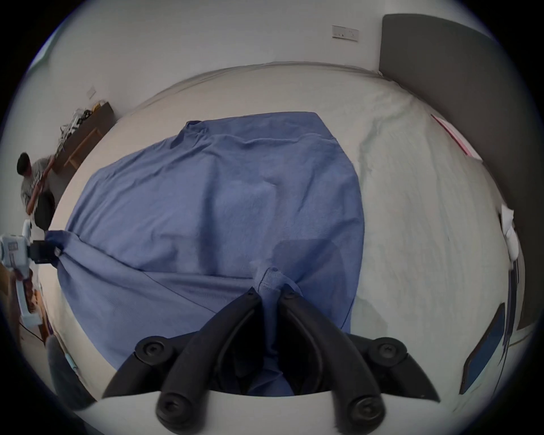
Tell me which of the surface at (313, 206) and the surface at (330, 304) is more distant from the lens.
The surface at (313, 206)
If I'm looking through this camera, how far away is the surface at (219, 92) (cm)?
Roughly 40 centimeters
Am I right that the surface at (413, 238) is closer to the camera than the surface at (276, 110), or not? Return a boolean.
True
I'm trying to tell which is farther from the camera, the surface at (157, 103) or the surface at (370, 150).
The surface at (157, 103)
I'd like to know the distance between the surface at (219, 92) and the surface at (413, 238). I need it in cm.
Roughly 59 centimeters
